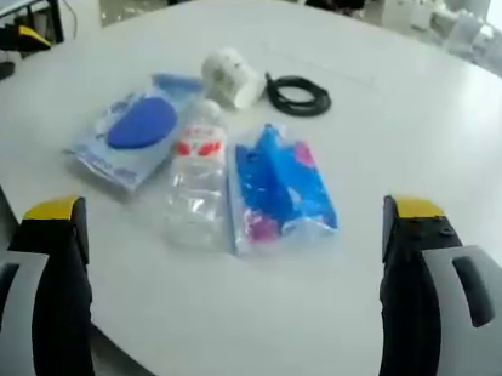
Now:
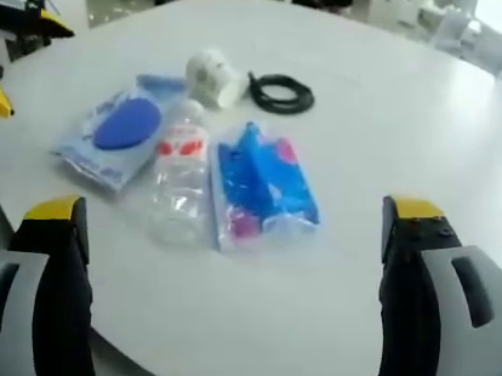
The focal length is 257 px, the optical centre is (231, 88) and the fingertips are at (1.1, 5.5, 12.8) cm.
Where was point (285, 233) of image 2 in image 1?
[303, 237]
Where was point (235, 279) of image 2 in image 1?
[252, 283]
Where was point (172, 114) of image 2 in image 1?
[188, 114]
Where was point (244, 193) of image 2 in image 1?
[262, 196]
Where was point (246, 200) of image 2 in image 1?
[264, 204]
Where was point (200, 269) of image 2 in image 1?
[213, 273]
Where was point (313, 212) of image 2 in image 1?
[331, 217]
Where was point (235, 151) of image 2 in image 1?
[253, 152]
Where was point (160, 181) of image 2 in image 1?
[177, 182]
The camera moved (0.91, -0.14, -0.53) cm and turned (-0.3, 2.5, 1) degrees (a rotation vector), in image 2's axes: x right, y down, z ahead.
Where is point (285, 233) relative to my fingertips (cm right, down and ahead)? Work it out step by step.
Same point in image 1: (303, 237)
Lens distortion: too large to triangulate
Depth ≈ 20.8 cm
Right of the camera ≈ 5.0 cm
Down from the camera ≈ 13.5 cm
Offset = (right, down, depth) − fingertips = (5.0, 13.5, 20.8) − (1.1, 5.5, 12.8) = (3.9, 8.0, 8.0) cm
Would the fingertips close on that exact spot? no
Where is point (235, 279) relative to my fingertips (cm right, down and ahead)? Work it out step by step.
Same point in image 1: (252, 283)
Lens distortion: too large to triangulate
Depth ≈ 17.7 cm
Right of the camera ≈ 0.4 cm
Down from the camera ≈ 16.5 cm
Offset = (right, down, depth) − fingertips = (0.4, 16.5, 17.7) − (1.1, 5.5, 12.8) = (-0.7, 11.0, 4.9) cm
Would the fingertips close on that exact spot? no
